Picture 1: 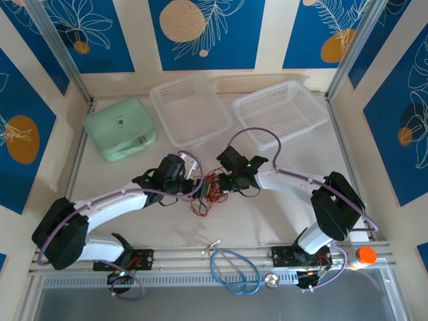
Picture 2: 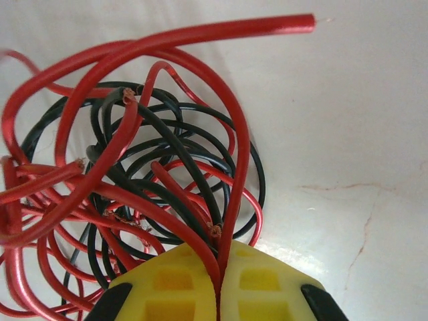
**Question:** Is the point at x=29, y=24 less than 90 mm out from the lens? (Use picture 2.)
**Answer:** No

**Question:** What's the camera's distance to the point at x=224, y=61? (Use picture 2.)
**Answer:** 138 mm

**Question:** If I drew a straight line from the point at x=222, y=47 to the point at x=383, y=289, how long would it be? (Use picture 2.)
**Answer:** 151 mm

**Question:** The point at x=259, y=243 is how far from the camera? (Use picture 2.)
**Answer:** 148 mm

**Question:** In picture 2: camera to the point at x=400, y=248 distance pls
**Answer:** 129 mm

